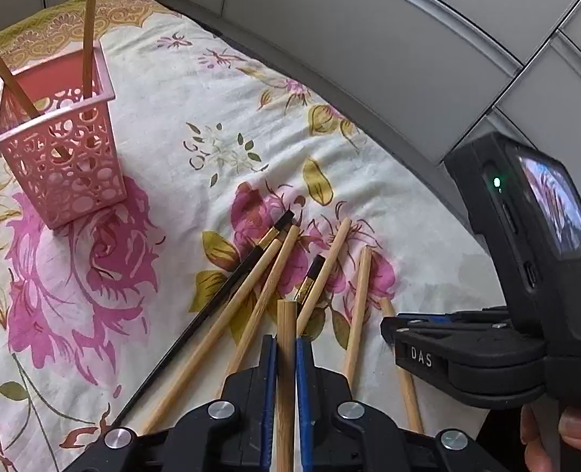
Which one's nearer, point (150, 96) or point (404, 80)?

Point (150, 96).

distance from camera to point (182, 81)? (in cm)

30.7 centimetres.

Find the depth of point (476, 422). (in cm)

20.8 centimetres.

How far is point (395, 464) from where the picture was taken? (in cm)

5.2 centimetres.

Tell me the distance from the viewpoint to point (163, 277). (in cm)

21.0 centimetres.

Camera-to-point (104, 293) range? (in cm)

19.3 centimetres.

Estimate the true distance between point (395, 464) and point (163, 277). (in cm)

19.2 centimetres.

